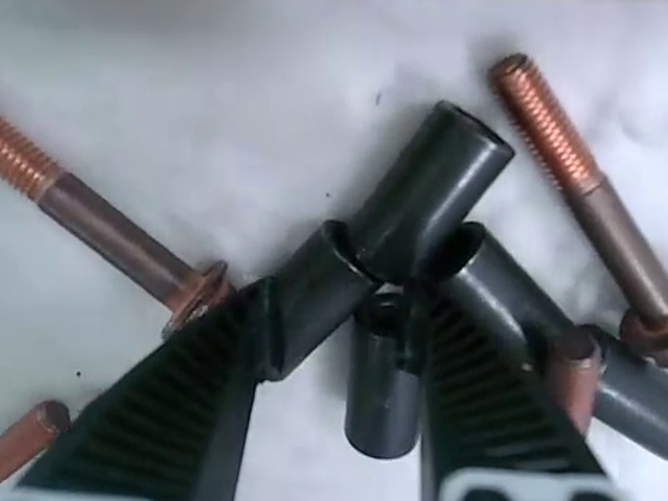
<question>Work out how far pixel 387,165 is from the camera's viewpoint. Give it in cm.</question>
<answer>14 centimetres</answer>
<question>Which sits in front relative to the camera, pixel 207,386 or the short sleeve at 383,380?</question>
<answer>pixel 207,386</answer>
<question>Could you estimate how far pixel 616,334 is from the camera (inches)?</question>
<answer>6 inches</answer>
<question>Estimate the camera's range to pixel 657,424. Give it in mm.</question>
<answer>145 millimetres</answer>
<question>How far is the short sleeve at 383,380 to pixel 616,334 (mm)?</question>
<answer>59 millimetres</answer>
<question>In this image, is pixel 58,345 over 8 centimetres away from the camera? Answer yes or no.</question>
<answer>yes</answer>
